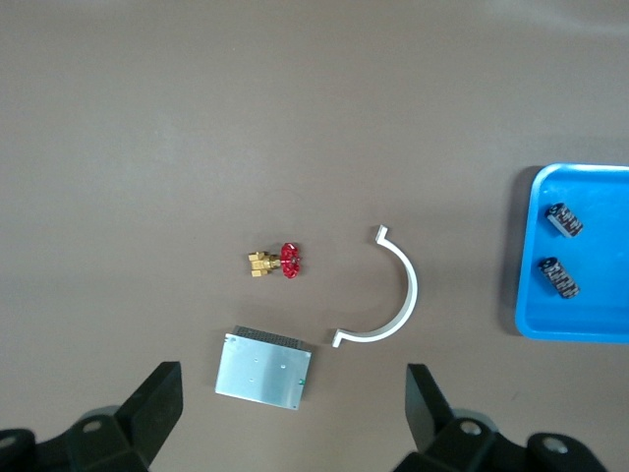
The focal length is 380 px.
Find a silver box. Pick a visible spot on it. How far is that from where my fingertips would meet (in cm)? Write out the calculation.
Where the fingertips would meet: pixel (293, 384), depth ≈ 16.4 cm
Silver box: pixel (262, 369), depth ≈ 56.9 cm
Ahead = object depth - fingertip depth = 56.9 - 16.4 = 40.5 cm
Right of the fingertips ≈ -7.2 cm
Down from the fingertips ≈ 13.1 cm
Distance = √(ahead² + right² + down²) = √(40.5² + (-7.2)² + 13.1²) = 43.2 cm
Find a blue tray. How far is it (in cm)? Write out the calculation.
Pixel: (595, 191)
Edge pixels: (572, 164), (572, 340)
Apparent size = 340 - 164 = 176 px
Physical size ≈ 26.2 cm
Depth = focal length · physical size / apparent size = 380 · 26.2 / 176 = 56.6 cm
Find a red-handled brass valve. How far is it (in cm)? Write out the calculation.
Pixel: (265, 263)
Edge pixels: (249, 260), (300, 260)
Apparent size = 300 - 249 = 51 px
Physical size ≈ 7.5 cm
Depth = focal length · physical size / apparent size = 380 · 7.5 / 51 = 55.9 cm
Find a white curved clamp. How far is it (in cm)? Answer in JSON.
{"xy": [396, 324], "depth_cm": 57.2}
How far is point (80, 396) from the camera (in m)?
0.610
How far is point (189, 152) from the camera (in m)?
0.559
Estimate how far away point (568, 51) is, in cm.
54.2
